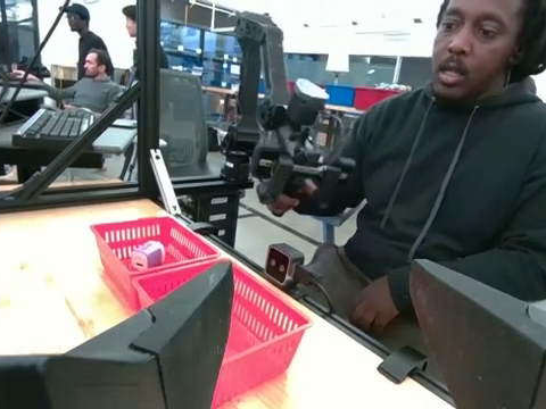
### Estimate how far from the lens the person at pixel 465,193 is.
approx. 21.7 inches

### Give me the range from the camera to the surface at 11,290.
approx. 16.9 inches

### farther from camera: the surface at 413,109 or the surface at 321,48?
the surface at 321,48

### Find the depth of the surface at 129,266.
approx. 20.0 inches

### What's the camera depth reading for the surface at 342,38?
approx. 156.8 inches

### Quick one: depth of the surface at 366,362?
approx. 14.7 inches

### Are the camera and the surface at 346,277 separated by more than 10 inches? Yes or no?
yes

